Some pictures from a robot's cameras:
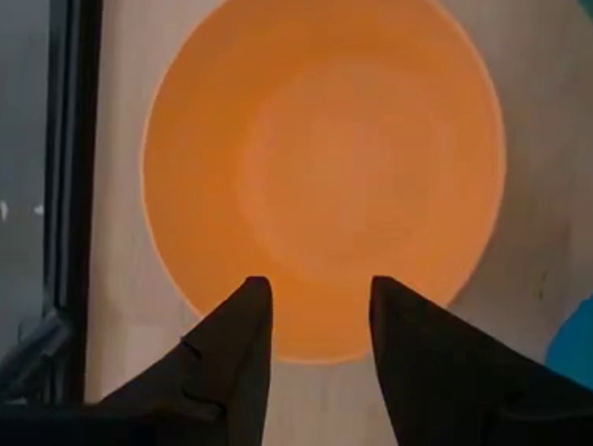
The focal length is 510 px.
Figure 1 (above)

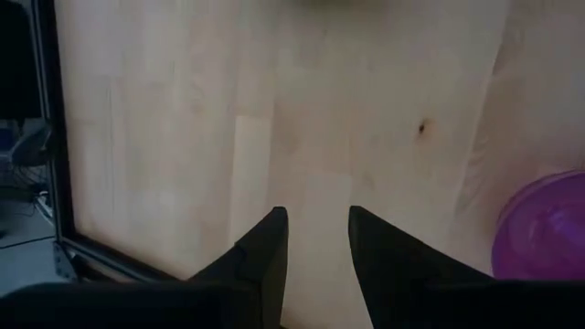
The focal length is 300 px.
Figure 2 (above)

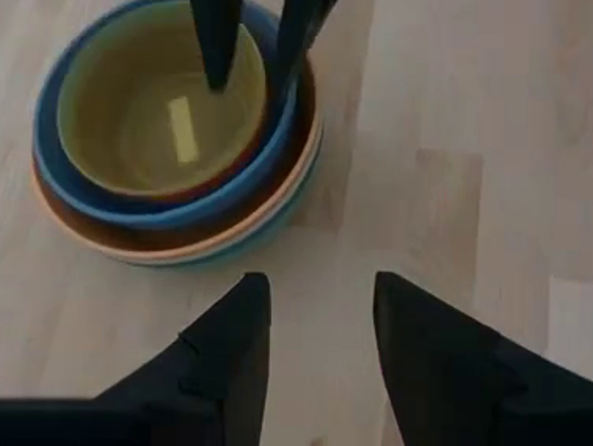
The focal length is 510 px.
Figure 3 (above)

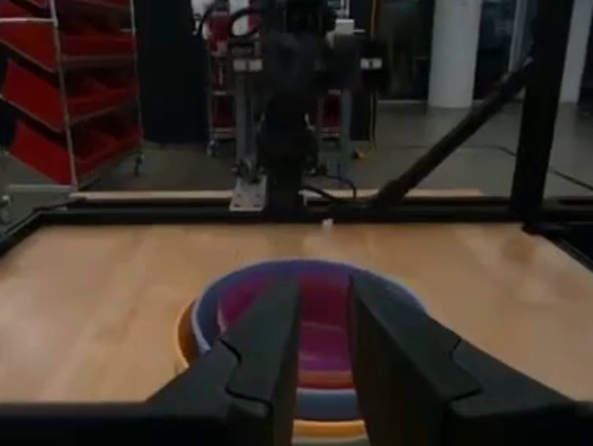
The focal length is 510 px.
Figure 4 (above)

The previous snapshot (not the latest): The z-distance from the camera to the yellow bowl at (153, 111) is 33 centimeters.
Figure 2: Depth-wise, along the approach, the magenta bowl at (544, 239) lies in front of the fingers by 9 centimeters.
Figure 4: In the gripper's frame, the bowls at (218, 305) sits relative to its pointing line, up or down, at 12 centimeters down.
